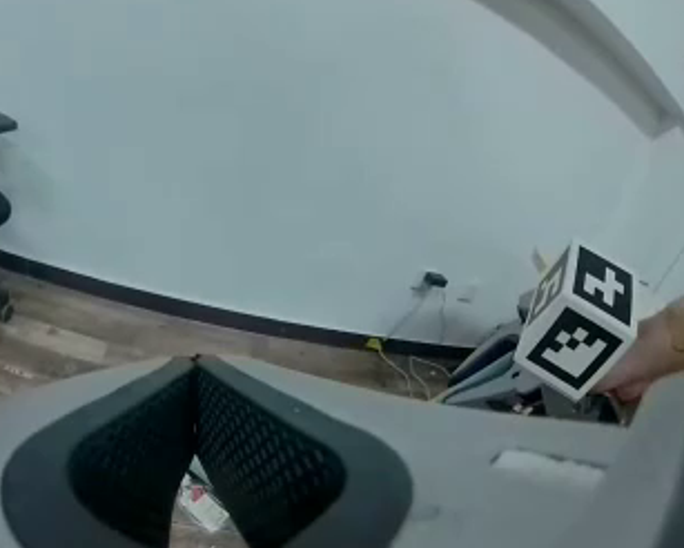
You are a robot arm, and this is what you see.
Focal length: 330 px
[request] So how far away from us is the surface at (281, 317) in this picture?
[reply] 51.7 in
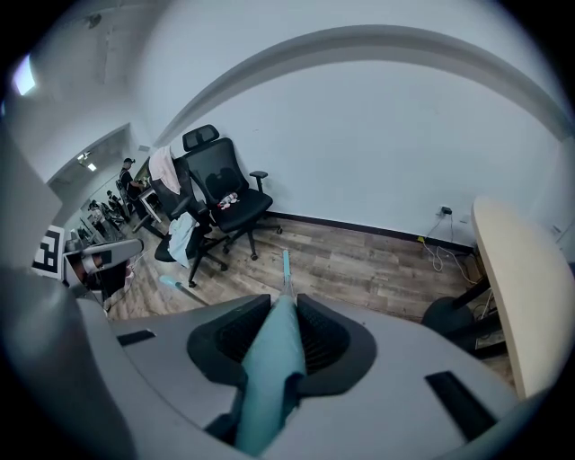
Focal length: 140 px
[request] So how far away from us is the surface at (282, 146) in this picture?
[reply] 39.8 in
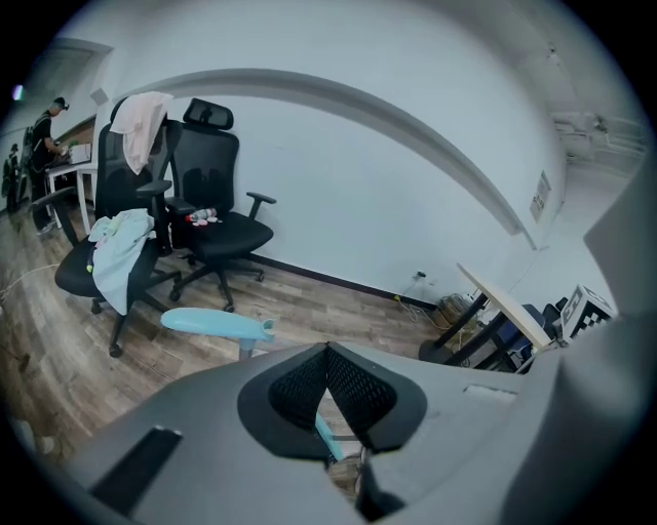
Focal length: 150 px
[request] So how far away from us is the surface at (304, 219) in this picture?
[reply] 47.4 in
